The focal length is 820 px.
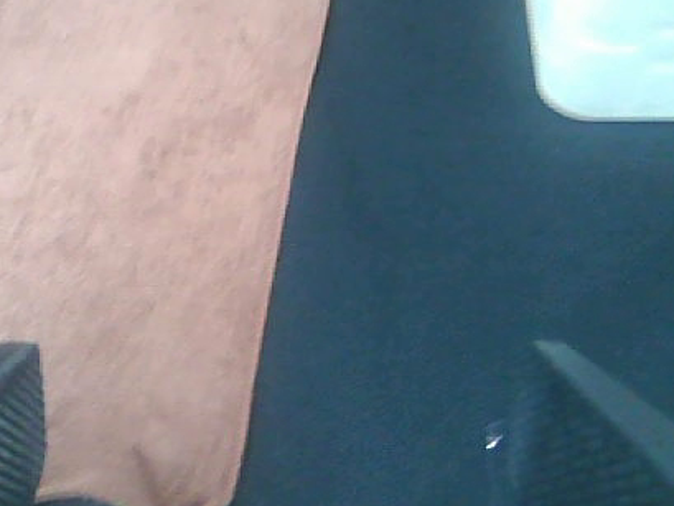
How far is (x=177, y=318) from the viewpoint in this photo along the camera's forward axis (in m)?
0.454

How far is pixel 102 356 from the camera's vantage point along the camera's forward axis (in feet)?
1.459

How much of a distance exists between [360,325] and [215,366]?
3.15 inches

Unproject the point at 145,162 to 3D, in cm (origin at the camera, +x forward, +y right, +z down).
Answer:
(51.3, -12.1, -5.7)

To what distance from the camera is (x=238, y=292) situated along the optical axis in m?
0.460

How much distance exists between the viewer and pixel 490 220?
478 mm

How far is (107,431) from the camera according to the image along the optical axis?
0.422 metres

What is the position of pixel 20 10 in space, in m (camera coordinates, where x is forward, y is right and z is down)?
(0.599, -0.239, -0.183)

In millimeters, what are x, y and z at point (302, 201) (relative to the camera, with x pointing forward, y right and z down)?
(491, -21, -30)

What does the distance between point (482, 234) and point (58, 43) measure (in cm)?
33.3

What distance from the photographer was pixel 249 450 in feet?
1.359

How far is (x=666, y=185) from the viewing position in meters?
0.486

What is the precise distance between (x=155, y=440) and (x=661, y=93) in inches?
13.58

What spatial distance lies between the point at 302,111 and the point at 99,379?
21.1cm

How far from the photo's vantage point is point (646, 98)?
1.633 ft

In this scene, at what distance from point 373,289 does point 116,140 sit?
0.199 m

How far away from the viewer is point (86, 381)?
1.436ft

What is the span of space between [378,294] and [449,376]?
0.058 metres
